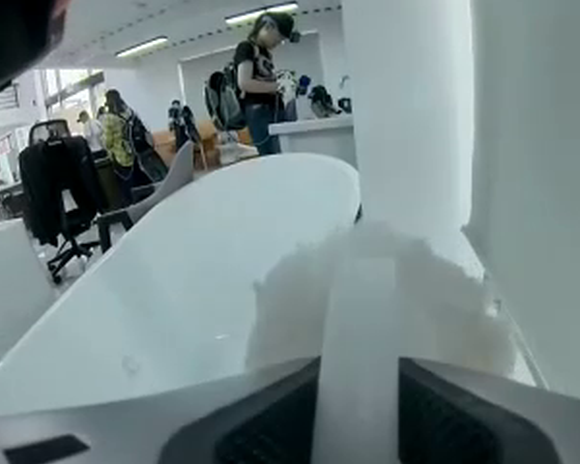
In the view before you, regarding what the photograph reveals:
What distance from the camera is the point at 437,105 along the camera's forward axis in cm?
32.1

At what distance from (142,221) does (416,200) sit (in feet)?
2.579

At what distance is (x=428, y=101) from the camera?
1.064 ft

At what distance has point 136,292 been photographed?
2.545 feet

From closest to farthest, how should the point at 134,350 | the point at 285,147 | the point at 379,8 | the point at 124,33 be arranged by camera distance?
1. the point at 379,8
2. the point at 134,350
3. the point at 285,147
4. the point at 124,33

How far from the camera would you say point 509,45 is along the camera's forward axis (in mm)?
183

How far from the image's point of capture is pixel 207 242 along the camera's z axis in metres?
0.940

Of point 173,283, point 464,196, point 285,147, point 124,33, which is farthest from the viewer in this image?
point 124,33

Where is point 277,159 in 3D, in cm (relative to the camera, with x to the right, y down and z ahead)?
(-5.0, -25.8, 104.4)

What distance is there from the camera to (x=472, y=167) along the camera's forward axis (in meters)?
0.337

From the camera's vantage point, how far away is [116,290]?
735mm

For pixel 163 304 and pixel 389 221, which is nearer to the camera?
pixel 389 221

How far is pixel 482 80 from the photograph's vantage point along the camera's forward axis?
0.858 ft

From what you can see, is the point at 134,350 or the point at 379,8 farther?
the point at 134,350

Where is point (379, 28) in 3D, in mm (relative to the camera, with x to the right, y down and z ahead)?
(102, -262, 310)

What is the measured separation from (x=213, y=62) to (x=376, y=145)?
6259 millimetres

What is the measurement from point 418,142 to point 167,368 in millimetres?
797

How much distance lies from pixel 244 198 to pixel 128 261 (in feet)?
1.319

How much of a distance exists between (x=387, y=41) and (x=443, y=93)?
3.97 inches

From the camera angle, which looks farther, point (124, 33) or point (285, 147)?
point (124, 33)

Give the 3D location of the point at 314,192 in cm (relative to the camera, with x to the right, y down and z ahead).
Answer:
(7.3, -12.3, 90.8)

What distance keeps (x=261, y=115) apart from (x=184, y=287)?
44.29 inches

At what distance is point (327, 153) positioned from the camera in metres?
1.373
